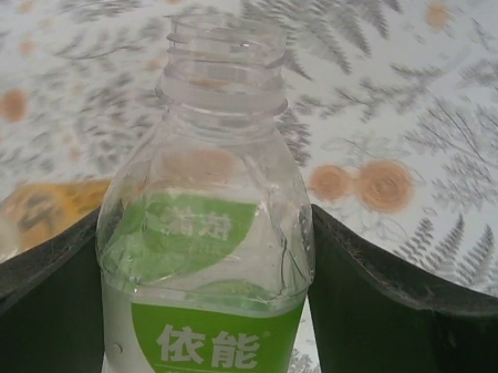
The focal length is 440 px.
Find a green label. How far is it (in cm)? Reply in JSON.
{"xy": [225, 362], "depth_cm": 11.3}
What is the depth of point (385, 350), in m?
0.075
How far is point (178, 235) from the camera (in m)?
0.122
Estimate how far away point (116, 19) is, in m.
0.438
